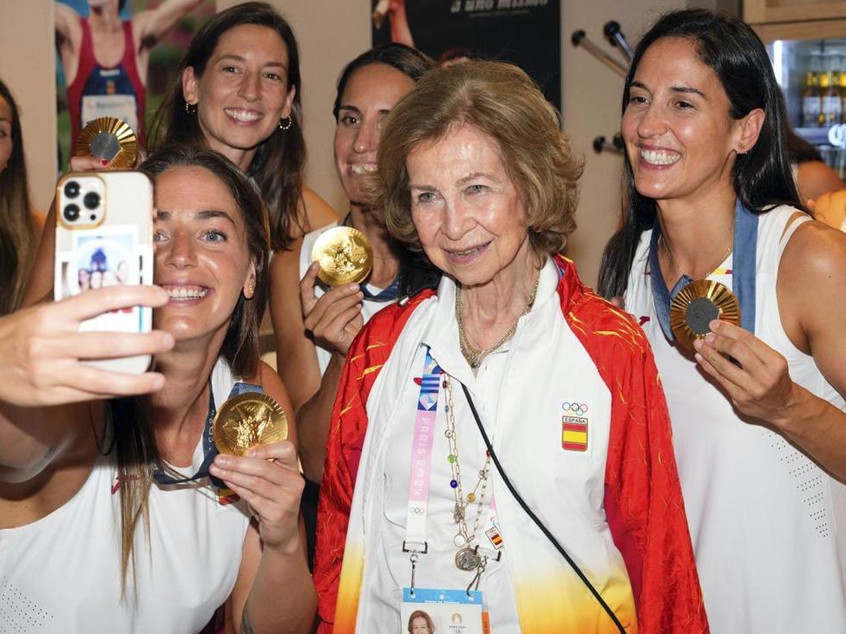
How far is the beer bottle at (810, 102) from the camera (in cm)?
615.2
